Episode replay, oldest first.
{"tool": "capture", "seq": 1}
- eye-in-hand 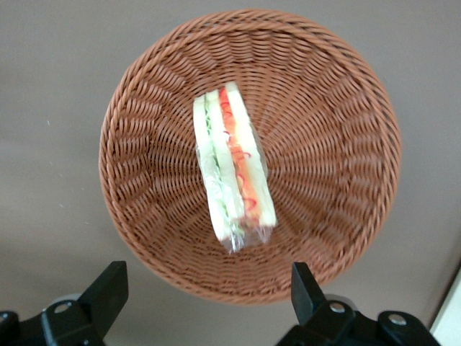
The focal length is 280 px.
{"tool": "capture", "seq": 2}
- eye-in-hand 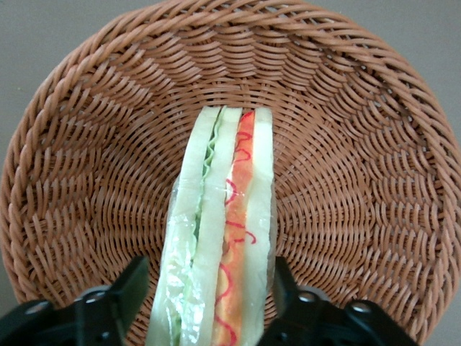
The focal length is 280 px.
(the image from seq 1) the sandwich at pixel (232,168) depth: 225 millimetres.
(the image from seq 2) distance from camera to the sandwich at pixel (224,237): 131 millimetres.
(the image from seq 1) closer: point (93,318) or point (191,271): Point (93,318).
